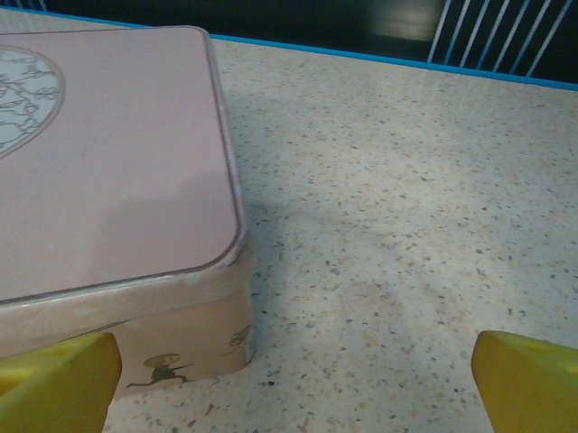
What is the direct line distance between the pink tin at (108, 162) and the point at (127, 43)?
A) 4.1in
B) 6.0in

A

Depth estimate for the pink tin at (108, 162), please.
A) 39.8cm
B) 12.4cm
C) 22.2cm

B

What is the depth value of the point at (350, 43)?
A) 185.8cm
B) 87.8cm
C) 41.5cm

C

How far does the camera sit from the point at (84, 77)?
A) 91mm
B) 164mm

B

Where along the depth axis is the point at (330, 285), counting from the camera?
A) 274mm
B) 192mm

B

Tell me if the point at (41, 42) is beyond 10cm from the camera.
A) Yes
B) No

A

